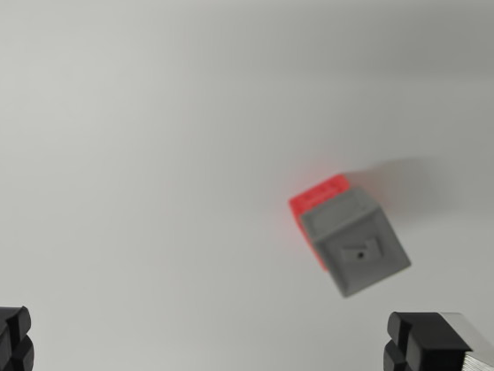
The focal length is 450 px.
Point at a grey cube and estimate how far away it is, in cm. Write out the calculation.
Pixel: (349, 230)
Opposite edges: (331, 198), (376, 282)
Size in the image = √((376 − 331)² + (282 − 198)²) = 95 px
Actual size ≈ 7.4 cm
Distance from the camera = focal length × actual size / size in the image = 450 × 7.4 / 95 = 35.1 cm
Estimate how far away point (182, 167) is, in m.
0.41
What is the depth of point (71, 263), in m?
0.45
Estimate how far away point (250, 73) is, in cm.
38.6
